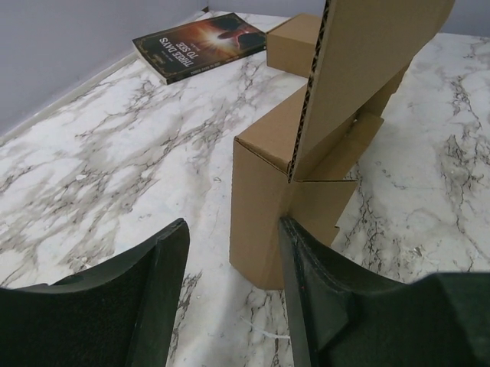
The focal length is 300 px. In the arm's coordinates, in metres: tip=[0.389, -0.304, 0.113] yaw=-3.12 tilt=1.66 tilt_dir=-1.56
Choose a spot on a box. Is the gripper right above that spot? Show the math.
Box: pixel (292, 41)
Going straight down, the gripper lands at: (249, 307)
Offset right in the image ≈ 0.069 m
Offset up in the image ≈ 0.343 m
Image right, in the arm's axes = (cos(yaw), sin(yaw)) = (cos(-3.12), sin(-3.12)) = (-1.000, -0.022)
Image up, in the arm's axes = (-sin(yaw), cos(yaw)) = (0.022, -1.000)
Move = offset right × image right + offset up × image up = 0.069 × (-1.000, -0.022) + 0.343 × (0.022, -1.000) = (-0.061, -0.345) m
New position = tip + move = (0.389, -0.304) + (-0.061, -0.345) = (0.328, -0.649) m
Distance to move = √((-0.061)² + (-0.345)²) = 0.350 m
Lined up (within 0.02 m)? 0.350 ≥ 0.02, so no
